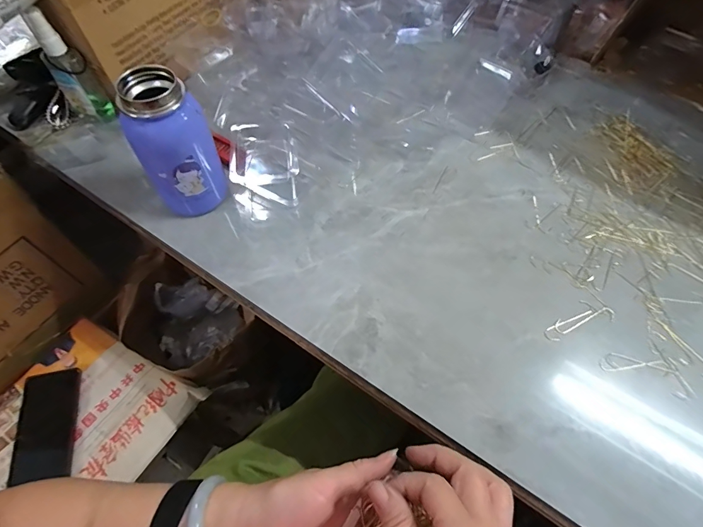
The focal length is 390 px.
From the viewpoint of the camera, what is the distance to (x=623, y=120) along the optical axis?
52.9 centimetres

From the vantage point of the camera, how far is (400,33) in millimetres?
574

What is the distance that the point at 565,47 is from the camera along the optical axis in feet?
2.058

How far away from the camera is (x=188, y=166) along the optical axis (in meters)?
0.377

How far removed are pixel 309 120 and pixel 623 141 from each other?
41.2cm

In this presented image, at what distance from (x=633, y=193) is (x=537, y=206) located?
0.409 feet

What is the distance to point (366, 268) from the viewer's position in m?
0.411

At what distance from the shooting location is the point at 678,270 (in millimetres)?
421

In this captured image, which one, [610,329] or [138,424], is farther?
[138,424]

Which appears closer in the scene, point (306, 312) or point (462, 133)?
point (306, 312)

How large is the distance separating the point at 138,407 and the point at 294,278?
15.12 inches

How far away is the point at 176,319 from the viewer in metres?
0.765

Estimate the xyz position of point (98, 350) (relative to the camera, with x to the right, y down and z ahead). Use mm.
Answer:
(-421, 145, 636)

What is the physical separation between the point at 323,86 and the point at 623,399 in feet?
1.562

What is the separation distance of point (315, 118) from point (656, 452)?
1.608ft

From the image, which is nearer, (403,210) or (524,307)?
(524,307)

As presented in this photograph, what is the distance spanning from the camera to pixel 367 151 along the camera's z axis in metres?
0.498

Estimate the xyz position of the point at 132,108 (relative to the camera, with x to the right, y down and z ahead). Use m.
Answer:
(-0.188, -0.133, 0.329)

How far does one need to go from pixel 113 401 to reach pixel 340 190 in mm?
483

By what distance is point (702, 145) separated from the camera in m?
0.530

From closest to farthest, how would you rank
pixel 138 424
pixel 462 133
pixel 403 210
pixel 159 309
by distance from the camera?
pixel 403 210, pixel 462 133, pixel 138 424, pixel 159 309

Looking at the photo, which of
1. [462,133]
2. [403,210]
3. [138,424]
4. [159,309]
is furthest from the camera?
[159,309]

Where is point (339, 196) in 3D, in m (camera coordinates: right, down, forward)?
(-0.015, -0.080, 0.464)
